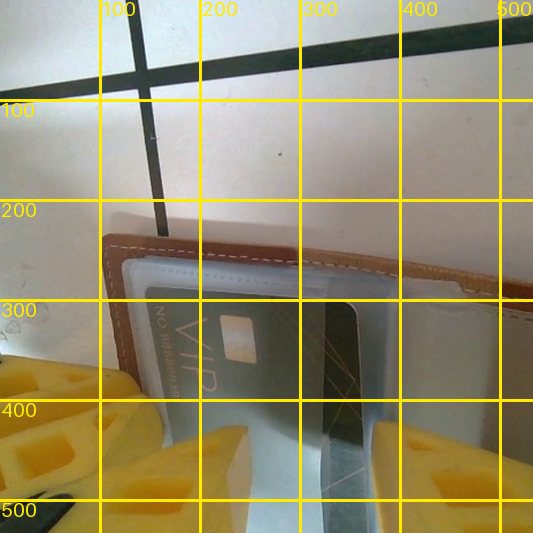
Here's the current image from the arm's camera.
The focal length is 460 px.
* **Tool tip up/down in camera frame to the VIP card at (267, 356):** up
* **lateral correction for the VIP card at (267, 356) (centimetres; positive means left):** 1
